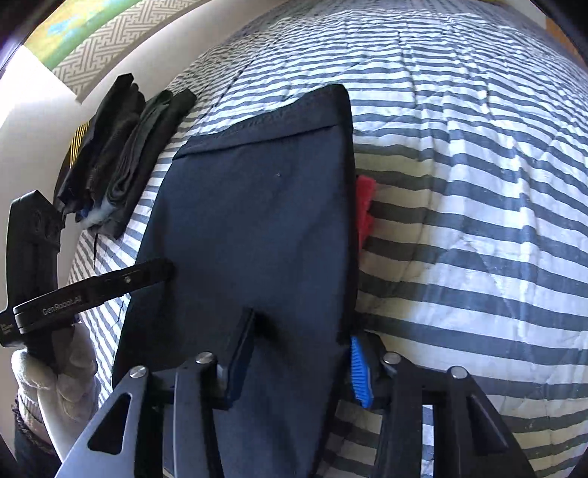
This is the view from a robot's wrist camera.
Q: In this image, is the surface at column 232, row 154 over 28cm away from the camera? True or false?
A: False.
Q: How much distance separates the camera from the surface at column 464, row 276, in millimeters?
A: 92mm.
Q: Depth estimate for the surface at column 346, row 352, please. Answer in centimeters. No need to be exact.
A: 9cm.
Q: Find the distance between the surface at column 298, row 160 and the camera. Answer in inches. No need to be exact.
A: 5in.
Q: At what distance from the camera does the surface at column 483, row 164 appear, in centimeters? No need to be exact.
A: 11cm.
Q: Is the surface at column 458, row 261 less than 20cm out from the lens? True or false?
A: True.
